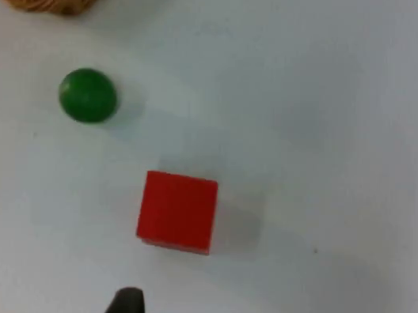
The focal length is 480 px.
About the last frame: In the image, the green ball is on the left.
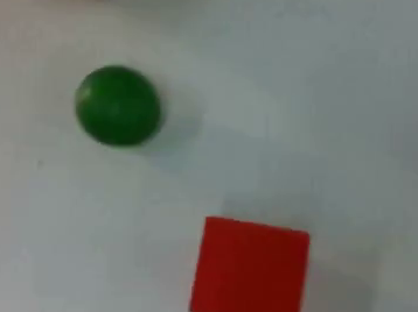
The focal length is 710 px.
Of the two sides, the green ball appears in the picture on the left.
